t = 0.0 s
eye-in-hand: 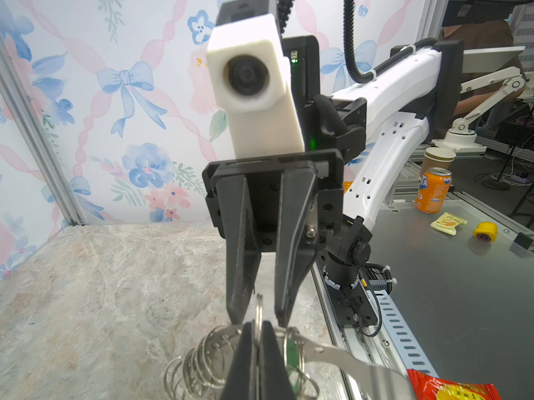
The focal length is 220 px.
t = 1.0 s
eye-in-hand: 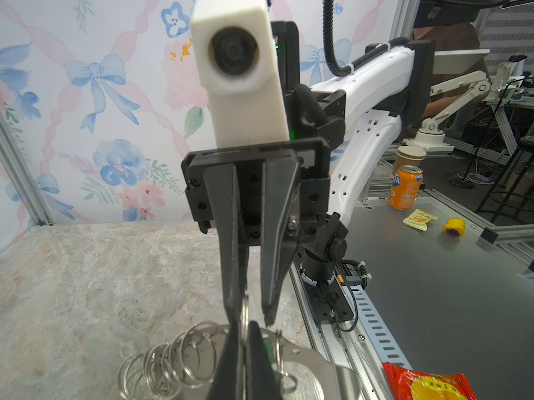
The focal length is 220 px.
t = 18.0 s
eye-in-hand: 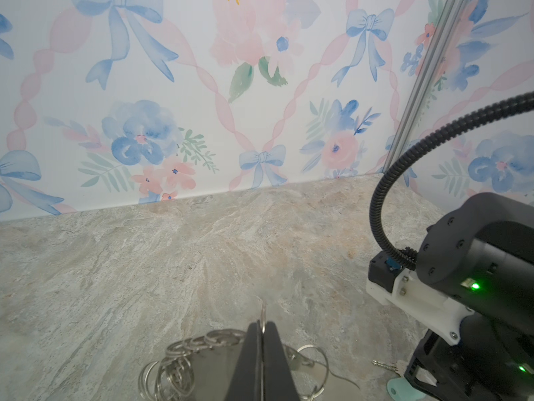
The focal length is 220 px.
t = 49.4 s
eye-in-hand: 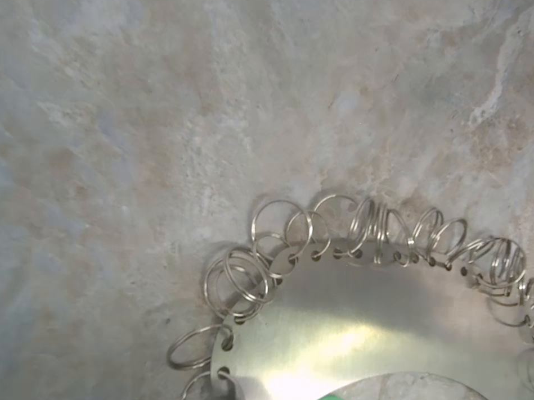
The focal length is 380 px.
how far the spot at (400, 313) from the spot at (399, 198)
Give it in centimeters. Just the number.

4.8

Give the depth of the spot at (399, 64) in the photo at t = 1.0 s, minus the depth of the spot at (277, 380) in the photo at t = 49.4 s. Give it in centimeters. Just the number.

21.6

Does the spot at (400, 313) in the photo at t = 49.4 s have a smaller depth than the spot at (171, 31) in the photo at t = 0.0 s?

Yes.

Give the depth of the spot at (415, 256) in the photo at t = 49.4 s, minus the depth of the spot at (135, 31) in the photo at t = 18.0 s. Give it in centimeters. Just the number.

-25.5

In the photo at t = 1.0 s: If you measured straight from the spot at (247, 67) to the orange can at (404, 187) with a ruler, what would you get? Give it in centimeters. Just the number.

68.1

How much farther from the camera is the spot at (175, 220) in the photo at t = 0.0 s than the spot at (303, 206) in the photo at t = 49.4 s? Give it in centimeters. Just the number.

57.1

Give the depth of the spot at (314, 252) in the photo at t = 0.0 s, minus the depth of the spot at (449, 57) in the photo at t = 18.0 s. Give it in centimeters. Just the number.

-48.5

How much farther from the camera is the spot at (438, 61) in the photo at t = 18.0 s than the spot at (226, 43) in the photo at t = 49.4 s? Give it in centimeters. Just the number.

49.9

